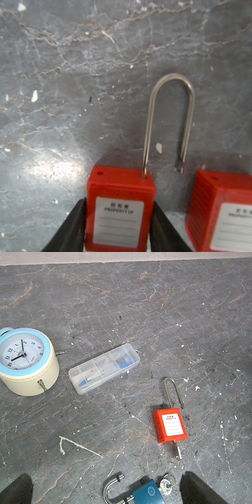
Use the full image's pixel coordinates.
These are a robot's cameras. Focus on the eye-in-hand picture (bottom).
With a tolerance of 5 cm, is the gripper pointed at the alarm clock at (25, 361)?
Nope.
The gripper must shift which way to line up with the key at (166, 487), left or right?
Right.
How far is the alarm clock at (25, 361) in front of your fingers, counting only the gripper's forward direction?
15.6 cm.
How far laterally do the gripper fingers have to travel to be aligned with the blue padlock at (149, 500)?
Right 5.7 cm.
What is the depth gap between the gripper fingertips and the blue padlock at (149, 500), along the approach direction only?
6.8 cm.
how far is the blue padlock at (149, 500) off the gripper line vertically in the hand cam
Down 12.6 cm.
